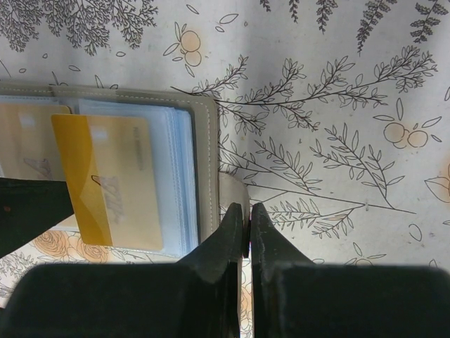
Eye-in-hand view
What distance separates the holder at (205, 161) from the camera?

16.7 centimeters

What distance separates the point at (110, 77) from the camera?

17.2 centimeters

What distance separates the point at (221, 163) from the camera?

16.9 centimeters

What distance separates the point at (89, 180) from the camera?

18.2 centimeters

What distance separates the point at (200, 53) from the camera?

15.0 centimeters

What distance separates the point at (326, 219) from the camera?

16.1 centimeters

